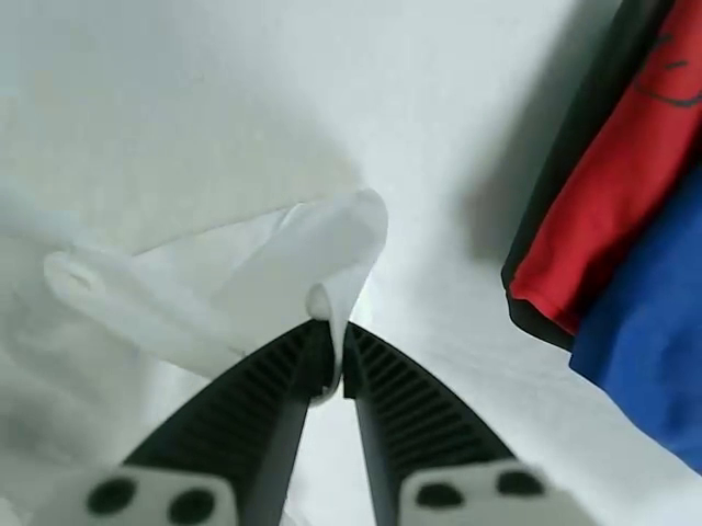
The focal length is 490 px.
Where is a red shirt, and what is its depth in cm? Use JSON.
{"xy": [622, 180], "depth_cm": 17.4}
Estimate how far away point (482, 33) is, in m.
0.211
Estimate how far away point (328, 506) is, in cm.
25.4
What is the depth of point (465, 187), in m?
0.223
